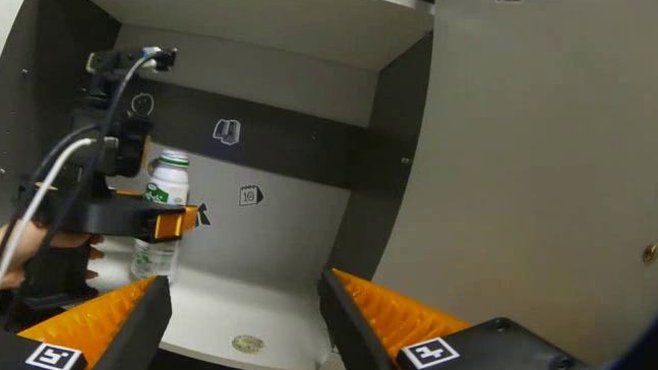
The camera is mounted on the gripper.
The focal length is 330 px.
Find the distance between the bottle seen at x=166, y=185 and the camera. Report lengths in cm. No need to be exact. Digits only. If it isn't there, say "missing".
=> 29
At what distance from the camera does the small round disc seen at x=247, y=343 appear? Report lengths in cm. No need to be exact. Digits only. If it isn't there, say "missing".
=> 34
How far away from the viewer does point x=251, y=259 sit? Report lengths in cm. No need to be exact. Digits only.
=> 53
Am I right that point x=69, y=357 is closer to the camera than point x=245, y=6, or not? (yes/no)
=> Yes.
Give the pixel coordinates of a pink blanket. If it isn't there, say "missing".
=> missing
